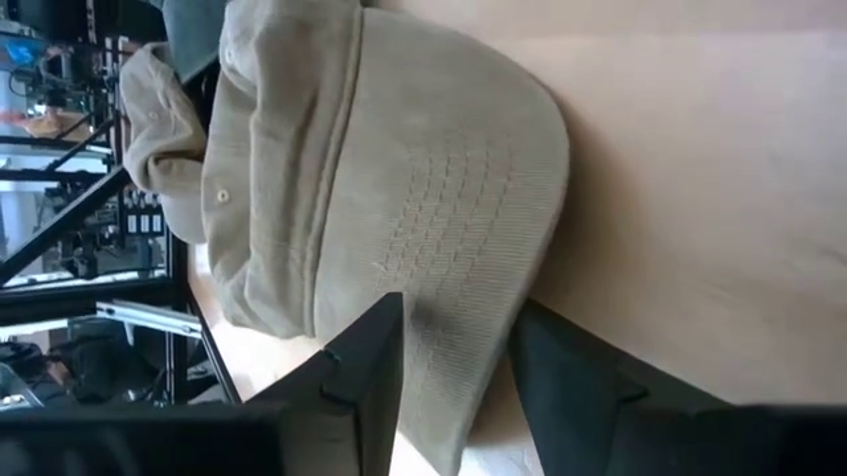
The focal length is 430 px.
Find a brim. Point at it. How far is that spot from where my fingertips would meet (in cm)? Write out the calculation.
Where the fingertips would meet: at (464, 308), depth ≈ 10.9 cm
Brim: at (451, 172), depth ≈ 11.8 cm
Ahead = object depth - fingertip depth = 11.8 - 10.9 = 0.9 cm
Right of the fingertips ≈ -0.3 cm
Down from the fingertips ≈ -3.6 cm
Distance = √(ahead² + right² + down²) = √(0.9² + (-0.3)² + (-3.6)²) = 3.7 cm
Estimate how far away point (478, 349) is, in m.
0.104
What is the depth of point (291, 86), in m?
0.154
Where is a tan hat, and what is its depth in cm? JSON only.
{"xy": [163, 159], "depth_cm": 36.4}
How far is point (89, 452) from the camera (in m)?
0.035
